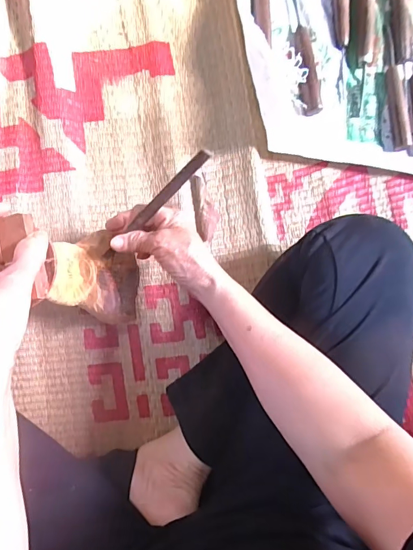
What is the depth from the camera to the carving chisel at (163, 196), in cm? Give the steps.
Opposite edges: (208, 151), (129, 232)
True span parallel to the image plane ≈ 12.0 cm
Span in the image = √((208 − 129)² + (232 − 151)²) = 113 px
Focal length ≈ 400 px
Depth = focal length × true span ÷ span in the image = 400 × 12.0 ÷ 113 = 42.5 cm
